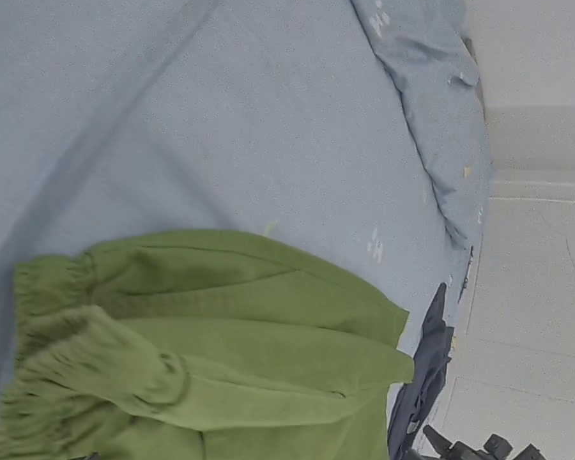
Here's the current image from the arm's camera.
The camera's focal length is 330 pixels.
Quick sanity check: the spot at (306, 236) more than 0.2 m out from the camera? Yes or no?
yes
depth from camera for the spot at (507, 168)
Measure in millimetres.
Approximately 1219 mm.
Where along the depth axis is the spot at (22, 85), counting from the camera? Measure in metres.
It's roughly 0.109 m from the lens.
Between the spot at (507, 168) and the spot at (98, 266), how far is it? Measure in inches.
Somewhere around 58.2 in.
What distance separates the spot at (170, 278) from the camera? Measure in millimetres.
About 155 mm.
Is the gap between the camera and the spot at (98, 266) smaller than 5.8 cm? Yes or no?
no
